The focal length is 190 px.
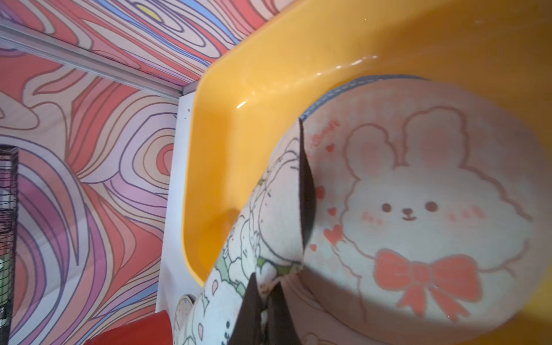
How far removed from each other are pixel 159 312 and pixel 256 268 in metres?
0.565

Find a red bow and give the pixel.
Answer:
[421, 274]

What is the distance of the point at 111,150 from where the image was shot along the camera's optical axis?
0.496 metres

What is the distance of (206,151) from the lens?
288 mm

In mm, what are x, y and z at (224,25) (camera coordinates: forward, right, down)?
(280, -64, -198)

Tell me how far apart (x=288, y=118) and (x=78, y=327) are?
713mm

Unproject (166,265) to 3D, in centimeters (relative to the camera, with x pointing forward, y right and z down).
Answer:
(50.5, -26.7, 22.7)

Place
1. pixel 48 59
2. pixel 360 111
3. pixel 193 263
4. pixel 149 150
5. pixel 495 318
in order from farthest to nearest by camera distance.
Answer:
pixel 149 150 > pixel 48 59 > pixel 193 263 > pixel 360 111 > pixel 495 318

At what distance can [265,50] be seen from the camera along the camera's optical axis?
0.200 m

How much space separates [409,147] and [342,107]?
6.1cm

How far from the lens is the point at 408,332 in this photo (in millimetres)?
121

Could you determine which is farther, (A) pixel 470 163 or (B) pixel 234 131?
(B) pixel 234 131

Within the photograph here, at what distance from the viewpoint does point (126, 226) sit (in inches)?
21.09

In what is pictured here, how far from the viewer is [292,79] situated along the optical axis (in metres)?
0.223

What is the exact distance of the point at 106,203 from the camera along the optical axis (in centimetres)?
50.1

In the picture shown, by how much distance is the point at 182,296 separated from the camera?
410 millimetres

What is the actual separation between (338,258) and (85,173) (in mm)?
593

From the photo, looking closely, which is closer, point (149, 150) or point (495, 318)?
point (495, 318)
